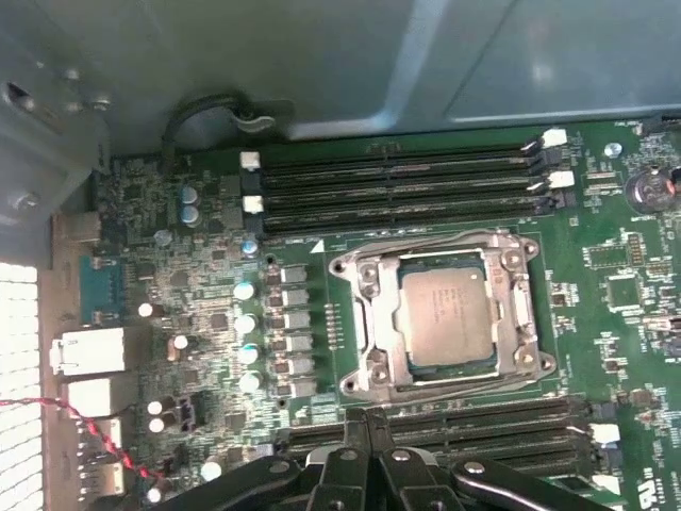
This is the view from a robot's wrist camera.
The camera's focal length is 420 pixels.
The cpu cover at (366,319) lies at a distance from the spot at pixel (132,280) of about 0.11 m.
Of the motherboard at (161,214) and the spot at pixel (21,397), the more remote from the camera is the motherboard at (161,214).
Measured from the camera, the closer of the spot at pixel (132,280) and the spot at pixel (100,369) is the spot at pixel (100,369).
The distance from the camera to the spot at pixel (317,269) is 0.20 m.
